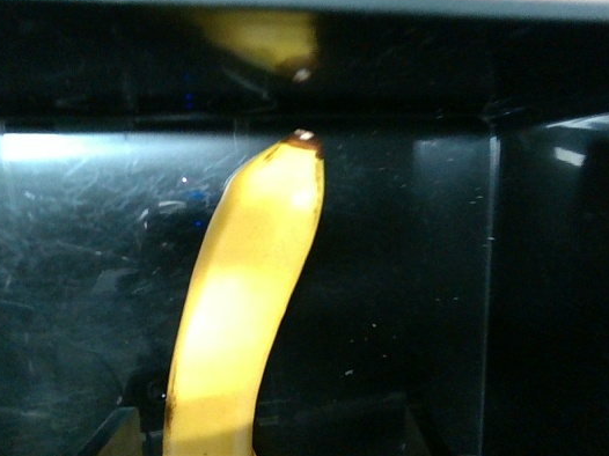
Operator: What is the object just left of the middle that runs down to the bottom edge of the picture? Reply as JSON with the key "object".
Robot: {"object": "banana"}
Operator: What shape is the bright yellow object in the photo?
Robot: It is long and gently curved, narrowing towards its top end.
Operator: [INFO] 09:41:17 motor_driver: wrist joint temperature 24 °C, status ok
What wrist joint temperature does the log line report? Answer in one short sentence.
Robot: The log reports a wrist joint temperature of 24 °C.
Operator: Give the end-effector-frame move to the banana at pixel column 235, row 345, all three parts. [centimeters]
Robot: left: 1.3 centimeters, up: 3.0 centimeters, back: 0.9 centimeters
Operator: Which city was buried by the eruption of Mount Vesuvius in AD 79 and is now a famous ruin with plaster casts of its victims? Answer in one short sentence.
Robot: The city was Pompeii.
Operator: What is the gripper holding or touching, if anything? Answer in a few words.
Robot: Nothing, as far as can be seen
